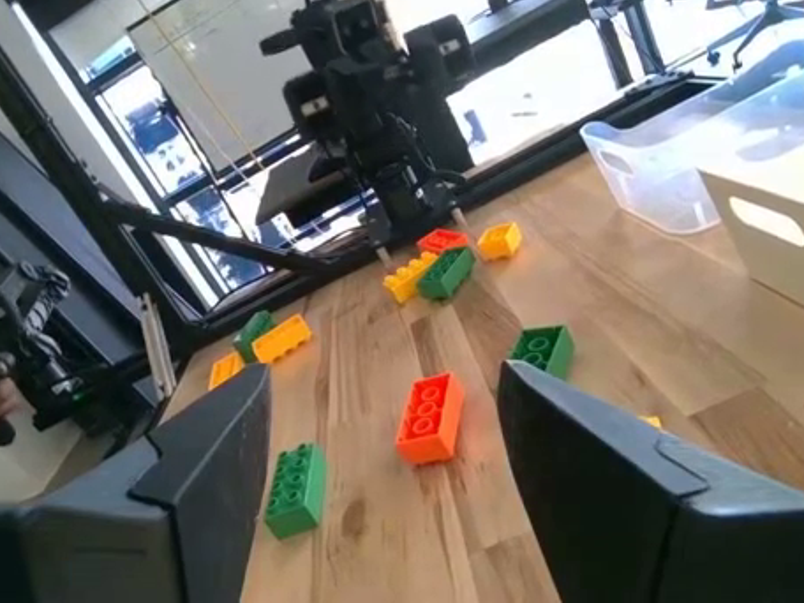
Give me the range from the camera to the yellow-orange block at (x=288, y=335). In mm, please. 646 mm
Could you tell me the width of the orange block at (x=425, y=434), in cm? 3.6 cm
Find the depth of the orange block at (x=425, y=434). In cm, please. 36.3 cm
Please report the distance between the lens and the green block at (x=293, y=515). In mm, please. 372 mm
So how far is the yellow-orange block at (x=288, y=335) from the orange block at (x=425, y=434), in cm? 30.6 cm
